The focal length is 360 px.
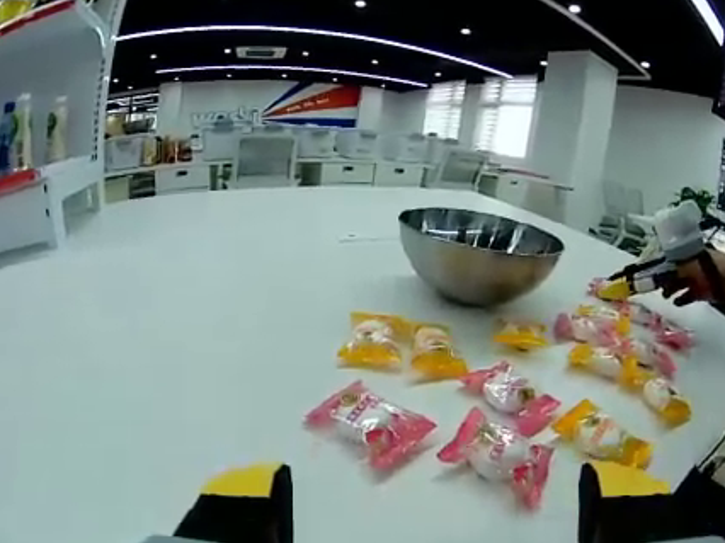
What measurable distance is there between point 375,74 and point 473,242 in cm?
698.5

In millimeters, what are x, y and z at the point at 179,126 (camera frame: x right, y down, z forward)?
(-4005, -3039, 6480)

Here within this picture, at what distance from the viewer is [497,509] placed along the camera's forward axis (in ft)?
0.52

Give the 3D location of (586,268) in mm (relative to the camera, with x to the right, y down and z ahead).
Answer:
(426, -12, 594)

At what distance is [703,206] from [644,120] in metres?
2.71

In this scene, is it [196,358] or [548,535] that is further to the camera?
[196,358]

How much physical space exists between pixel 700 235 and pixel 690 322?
18.1 cm

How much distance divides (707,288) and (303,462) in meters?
0.51

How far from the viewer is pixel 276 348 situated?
1.021 feet

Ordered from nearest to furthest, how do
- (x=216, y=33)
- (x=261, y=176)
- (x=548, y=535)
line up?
(x=548, y=535) → (x=261, y=176) → (x=216, y=33)

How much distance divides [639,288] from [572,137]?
13.350ft

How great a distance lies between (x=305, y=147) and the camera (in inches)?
93.67

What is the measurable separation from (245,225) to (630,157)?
205.68 inches

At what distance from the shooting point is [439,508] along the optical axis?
0.17 meters

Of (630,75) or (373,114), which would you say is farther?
(373,114)

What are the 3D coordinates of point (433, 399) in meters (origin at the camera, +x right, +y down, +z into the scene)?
(0.051, 0.096, 0.255)

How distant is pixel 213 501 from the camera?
0.254 ft

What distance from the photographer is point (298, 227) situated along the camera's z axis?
0.69 m

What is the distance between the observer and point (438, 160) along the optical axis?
2.81 metres

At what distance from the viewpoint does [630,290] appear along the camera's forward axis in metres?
0.40

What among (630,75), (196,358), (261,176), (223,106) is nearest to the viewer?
(196,358)

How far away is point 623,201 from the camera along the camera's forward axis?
97.22 inches

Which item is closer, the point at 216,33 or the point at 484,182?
the point at 484,182
